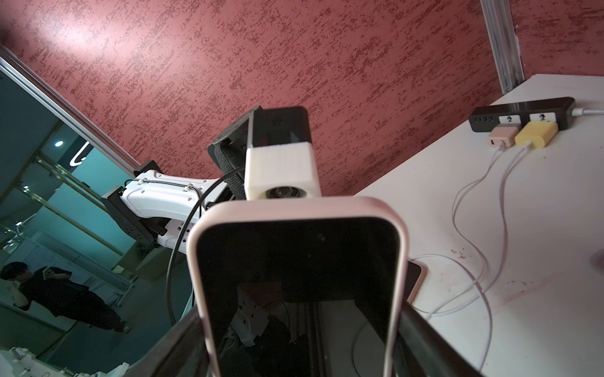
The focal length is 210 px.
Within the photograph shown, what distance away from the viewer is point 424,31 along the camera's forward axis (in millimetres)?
536

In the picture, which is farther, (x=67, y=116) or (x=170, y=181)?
(x=67, y=116)

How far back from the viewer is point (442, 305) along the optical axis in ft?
1.091

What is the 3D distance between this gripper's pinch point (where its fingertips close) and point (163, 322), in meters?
3.586

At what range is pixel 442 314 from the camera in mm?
325

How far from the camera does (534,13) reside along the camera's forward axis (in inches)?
18.29

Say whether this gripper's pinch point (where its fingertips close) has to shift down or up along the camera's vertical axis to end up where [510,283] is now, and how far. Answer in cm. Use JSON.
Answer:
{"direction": "down", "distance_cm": 8.1}

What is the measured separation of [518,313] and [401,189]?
31.4cm

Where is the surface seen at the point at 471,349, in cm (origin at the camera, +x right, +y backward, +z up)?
(23.1, -28.2, -20.5)

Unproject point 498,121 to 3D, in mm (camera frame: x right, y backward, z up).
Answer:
(444, -468, 130)

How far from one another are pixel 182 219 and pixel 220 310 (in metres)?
0.283

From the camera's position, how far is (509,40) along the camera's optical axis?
531mm

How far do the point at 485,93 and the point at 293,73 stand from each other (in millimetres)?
557

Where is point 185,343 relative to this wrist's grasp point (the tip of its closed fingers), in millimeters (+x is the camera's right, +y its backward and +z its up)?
(-39, 24, 0)

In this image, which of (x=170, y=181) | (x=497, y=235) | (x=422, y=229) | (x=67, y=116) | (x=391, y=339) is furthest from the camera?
(x=67, y=116)

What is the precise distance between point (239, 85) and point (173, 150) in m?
0.286

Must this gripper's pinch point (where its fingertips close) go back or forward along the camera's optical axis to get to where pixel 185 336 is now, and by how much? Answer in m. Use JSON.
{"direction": "back", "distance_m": 0.024}

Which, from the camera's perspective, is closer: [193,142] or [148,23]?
[148,23]

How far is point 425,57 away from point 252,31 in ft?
1.496

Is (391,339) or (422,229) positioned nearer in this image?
(391,339)

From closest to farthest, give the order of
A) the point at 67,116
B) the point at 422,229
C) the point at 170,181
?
the point at 170,181, the point at 422,229, the point at 67,116

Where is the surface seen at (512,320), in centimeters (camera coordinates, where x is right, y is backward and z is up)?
(27.9, -27.5, -16.6)

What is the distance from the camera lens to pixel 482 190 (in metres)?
0.417

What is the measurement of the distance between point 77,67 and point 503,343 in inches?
39.09

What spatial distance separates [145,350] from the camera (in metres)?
2.556

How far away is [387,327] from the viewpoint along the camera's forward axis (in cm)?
7.9

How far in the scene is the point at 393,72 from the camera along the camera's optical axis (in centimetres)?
57.4
